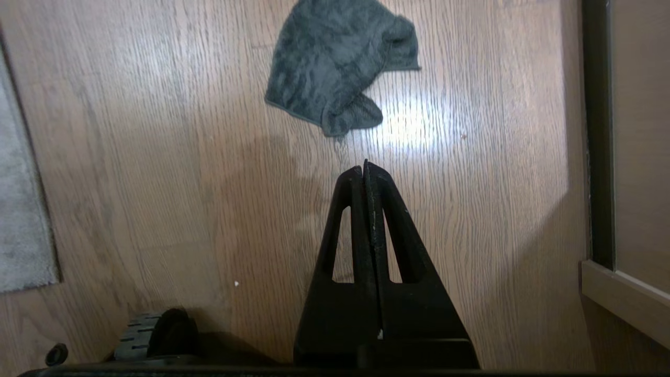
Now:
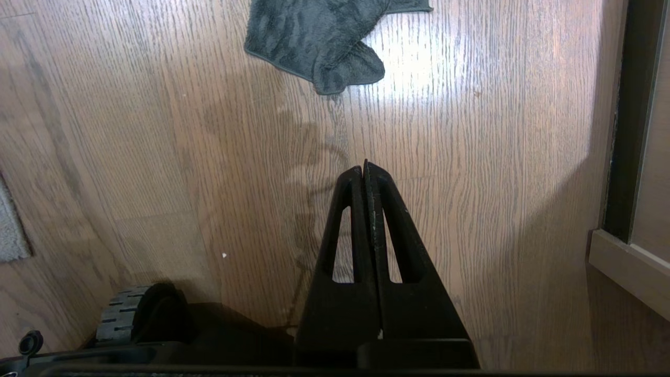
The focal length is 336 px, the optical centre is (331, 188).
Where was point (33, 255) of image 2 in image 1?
[61, 281]
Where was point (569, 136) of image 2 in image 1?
[549, 173]
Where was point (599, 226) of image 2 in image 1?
[587, 257]
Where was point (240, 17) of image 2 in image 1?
[262, 74]
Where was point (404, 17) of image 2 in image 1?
[398, 74]
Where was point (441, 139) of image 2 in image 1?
[434, 175]
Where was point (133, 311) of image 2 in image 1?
[150, 331]
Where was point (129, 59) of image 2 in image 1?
[168, 108]
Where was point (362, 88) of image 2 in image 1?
[363, 131]
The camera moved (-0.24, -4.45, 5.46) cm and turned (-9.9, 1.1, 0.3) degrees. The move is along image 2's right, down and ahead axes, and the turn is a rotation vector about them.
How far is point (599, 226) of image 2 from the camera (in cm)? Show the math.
In image 1: (587, 257)
Lens distortion: too large to triangulate
Estimated depth ~ 52.3 cm
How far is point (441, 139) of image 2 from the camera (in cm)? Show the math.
In image 1: (434, 175)
Lens distortion: small
Without the rotation = (434, 175) rotated by (9.9, -1.1, -0.3) degrees = (429, 116)
Parallax in y = 116 - 139 = -23 px
Pixels from centre = 116 - 188 = -72 px
Depth = (focal length * move down - pixels from centre * move ahead) / parallax = (336 * (-4.45) - (-72) * 5.46) / (-23) = (-1495.2 - (-393.12)) / (-23) = -1102.08 / (-23) = 47.9 cm
